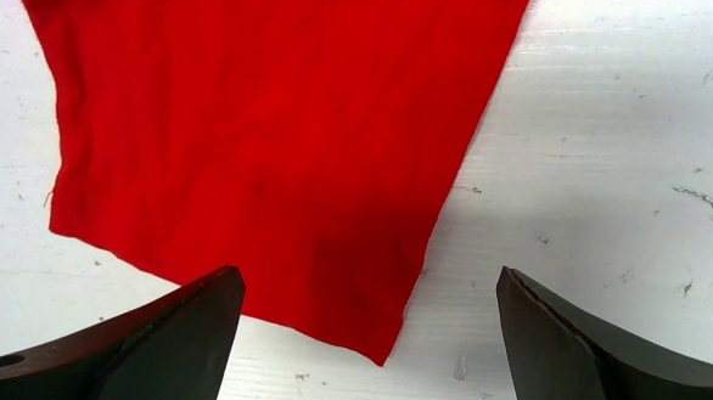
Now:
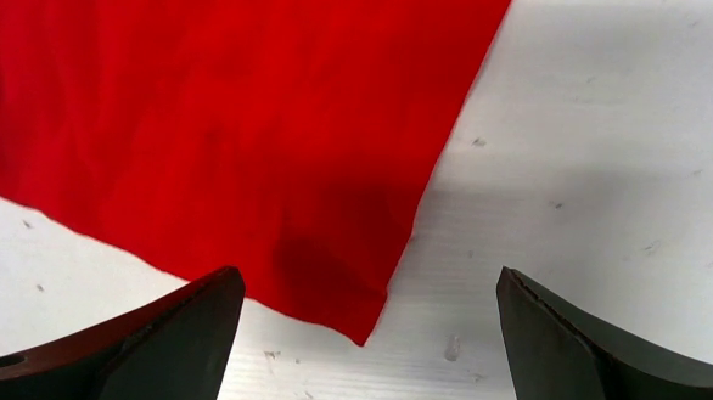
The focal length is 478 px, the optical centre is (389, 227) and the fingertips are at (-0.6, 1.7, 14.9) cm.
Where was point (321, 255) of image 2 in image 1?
[346, 284]
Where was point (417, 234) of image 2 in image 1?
[428, 267]
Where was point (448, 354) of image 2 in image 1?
[457, 374]
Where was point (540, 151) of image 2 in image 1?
[527, 196]
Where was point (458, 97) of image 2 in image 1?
[460, 149]
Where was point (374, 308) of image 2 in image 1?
[391, 331]
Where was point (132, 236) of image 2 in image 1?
[184, 270]
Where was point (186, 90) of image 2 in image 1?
[239, 148]
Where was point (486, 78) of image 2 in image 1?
[480, 138]
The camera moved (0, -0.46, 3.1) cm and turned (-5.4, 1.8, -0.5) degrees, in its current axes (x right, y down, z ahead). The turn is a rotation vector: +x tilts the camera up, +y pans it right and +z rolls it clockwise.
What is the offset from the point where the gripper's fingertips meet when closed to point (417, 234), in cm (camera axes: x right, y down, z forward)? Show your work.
In image 1: (428, 267)
Lens distortion: small
Without the rotation = (428, 267) rotated by (5.4, -1.8, 0.5) degrees = (413, 222)
Parallax in y = 222 - 234 = -12 px
Pixels from centre = 222 - 227 = -5 px
Depth = (focal length * move down - pixels from centre * move ahead) / parallax = (478 * (-0.46) - (-5) * 3.1) / (-12) = (-219.88 - (-15.5)) / (-12) = -204.38 / (-12) = 17.0 cm
Right of the camera = (x - centre x) * depth / focal length = (417 - 389) * 17.0 / 478 = 1.0 cm
Down from the camera = (y - centre y) * depth / focal length = (234 - 227) * 17.0 / 478 = 0.2 cm
Offset = (right, down, depth) - fingertips = (1.0, 0.2, 17.0) - (-0.6, 1.7, 14.9) = (1.6, -1.5, 2.1) cm
Is that point where the fingertips would close? no
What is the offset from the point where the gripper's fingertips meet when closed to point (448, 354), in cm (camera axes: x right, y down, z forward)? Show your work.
In image 1: (457, 374)
Lens distortion: small
Without the rotation = (457, 374) rotated by (5.4, -1.8, 0.5) degrees = (439, 326)
Parallax in y = 326 - 354 = -28 px
Pixels from centre = 326 - 227 = 99 px
Depth = (focal length * move down - pixels from centre * move ahead) / parallax = (478 * (-0.46) - 99 * 3.1) / (-28) = (-219.88 - 306.9) / (-28) = -526.78 / (-28) = 18.8 cm
Right of the camera = (x - centre x) * depth / focal length = (448 - 389) * 18.8 / 478 = 2.3 cm
Down from the camera = (y - centre y) * depth / focal length = (354 - 227) * 18.8 / 478 = 5.0 cm
Offset = (right, down, depth) - fingertips = (2.3, 5.0, 18.8) - (-0.6, 1.7, 14.9) = (2.9, 3.3, 3.9) cm
Is that point where the fingertips would close? no
